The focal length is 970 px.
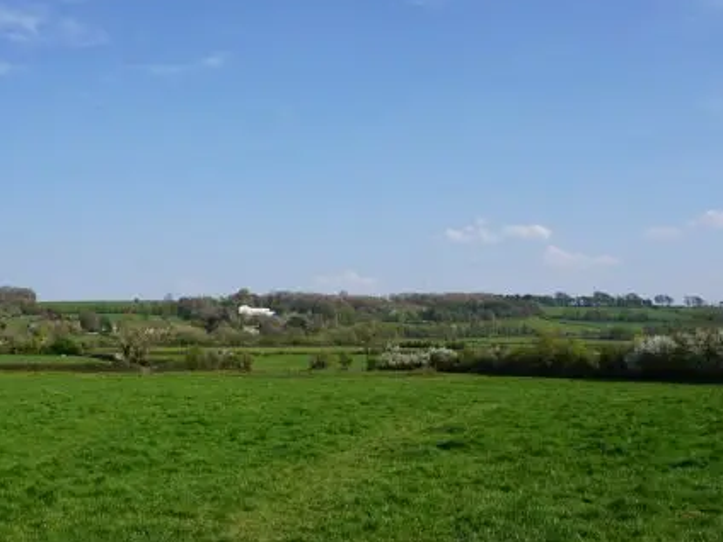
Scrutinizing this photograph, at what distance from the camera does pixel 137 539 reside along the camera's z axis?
13022 mm

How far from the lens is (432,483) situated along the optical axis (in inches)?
671

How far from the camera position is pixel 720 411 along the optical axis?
2820 centimetres

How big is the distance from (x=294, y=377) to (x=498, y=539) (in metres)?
47.0

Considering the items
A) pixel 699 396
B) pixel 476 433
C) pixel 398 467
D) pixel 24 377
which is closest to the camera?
pixel 398 467

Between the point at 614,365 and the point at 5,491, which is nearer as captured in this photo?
the point at 5,491

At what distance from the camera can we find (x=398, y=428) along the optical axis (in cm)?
2644

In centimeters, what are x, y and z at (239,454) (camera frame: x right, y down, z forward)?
(-267, 403, 2095)

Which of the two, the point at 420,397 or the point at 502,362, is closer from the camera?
the point at 420,397

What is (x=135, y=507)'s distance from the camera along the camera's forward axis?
49.8 feet

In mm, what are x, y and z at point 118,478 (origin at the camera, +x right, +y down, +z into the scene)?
(-4541, 3881, 17680)

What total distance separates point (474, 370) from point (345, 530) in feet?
182

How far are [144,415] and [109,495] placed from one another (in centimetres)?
1265

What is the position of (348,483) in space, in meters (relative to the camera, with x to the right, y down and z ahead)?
(-0.24, 3.85, 17.44)

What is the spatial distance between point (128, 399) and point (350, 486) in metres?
19.9

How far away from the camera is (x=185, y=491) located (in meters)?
16.5

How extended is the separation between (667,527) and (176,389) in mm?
31643

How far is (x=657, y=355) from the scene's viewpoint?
60.4 m

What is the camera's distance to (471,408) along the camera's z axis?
106ft

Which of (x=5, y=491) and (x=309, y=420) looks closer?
(x=5, y=491)

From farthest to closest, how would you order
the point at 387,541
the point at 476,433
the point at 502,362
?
the point at 502,362
the point at 476,433
the point at 387,541

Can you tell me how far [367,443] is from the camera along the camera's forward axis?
23233 mm

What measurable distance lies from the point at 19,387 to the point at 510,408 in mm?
23841
